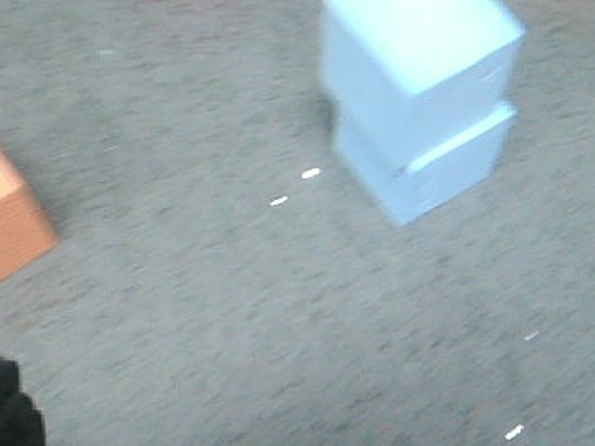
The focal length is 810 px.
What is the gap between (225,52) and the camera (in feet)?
1.534

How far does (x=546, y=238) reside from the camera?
0.416m

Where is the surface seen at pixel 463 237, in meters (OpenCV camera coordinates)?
(0.086, 0.007, 0.416)

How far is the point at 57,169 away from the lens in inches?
16.89

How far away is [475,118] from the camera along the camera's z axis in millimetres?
372

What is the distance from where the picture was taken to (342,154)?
1.421 ft

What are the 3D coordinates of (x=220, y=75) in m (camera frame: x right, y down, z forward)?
(-0.042, -0.082, 0.460)

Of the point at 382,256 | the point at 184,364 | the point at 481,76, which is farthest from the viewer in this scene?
the point at 382,256

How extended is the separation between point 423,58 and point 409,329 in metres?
0.136

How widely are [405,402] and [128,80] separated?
231 mm

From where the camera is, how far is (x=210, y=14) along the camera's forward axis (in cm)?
48.0

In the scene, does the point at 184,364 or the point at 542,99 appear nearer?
the point at 184,364

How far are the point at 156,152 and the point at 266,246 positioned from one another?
80 mm

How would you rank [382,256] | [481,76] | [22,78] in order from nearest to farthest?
[481,76], [382,256], [22,78]

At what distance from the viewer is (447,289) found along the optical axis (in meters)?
0.402

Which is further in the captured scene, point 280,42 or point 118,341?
point 280,42

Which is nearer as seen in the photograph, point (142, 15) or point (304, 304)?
point (304, 304)

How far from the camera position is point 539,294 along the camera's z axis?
40.1 centimetres

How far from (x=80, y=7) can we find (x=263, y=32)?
10.5 cm

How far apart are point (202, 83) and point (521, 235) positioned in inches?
7.59

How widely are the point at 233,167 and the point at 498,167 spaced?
14.3cm

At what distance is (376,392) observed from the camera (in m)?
0.376

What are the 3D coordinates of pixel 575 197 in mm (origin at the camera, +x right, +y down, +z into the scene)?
(150, -14, 428)
